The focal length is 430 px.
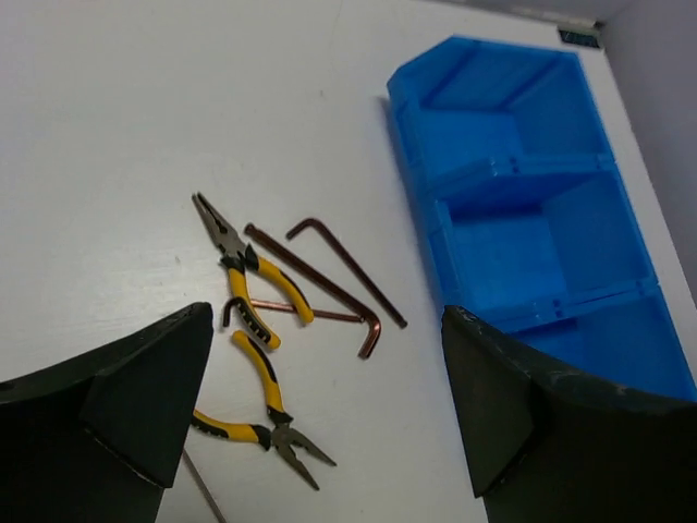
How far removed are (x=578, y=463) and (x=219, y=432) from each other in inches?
13.69

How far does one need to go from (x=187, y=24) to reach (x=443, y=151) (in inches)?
13.22

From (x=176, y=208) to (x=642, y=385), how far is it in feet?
1.836

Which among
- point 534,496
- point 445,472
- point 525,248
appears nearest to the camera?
point 534,496

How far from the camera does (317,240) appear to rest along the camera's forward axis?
0.456 m

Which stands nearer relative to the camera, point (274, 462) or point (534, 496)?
point (534, 496)

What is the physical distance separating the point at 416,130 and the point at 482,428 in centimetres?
42.5

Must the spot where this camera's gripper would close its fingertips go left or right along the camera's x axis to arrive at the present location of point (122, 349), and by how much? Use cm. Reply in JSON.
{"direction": "left", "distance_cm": 4.6}

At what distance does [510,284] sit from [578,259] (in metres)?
0.107

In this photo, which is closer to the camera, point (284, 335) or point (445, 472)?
point (284, 335)

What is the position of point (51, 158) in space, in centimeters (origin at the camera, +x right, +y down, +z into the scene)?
(-25.7, -9.5, 37.6)

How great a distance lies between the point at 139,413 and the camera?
0.325ft

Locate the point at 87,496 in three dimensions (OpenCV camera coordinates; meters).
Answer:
(-0.048, 0.044, 0.080)

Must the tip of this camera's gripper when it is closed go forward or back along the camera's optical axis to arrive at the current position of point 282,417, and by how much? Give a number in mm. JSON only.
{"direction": "forward", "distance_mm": 237}

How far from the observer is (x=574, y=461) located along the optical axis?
0.211 ft

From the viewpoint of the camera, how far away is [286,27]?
511 millimetres

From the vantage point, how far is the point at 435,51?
46.8 centimetres

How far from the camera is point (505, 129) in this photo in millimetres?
615

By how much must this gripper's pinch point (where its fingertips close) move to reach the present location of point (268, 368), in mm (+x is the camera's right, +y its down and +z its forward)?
(-60, 77, 241)

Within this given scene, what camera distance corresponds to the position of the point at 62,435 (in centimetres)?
7.2

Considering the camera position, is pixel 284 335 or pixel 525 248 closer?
pixel 284 335

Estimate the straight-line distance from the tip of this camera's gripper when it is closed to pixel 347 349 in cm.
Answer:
29.8

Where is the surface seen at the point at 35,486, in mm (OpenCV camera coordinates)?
(-49, 35, 68)

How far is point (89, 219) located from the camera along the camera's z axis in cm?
37.5

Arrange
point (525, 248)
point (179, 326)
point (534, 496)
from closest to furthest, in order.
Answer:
point (534, 496) → point (179, 326) → point (525, 248)

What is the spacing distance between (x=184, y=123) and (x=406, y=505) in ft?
1.453

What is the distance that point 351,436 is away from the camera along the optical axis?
0.418 metres
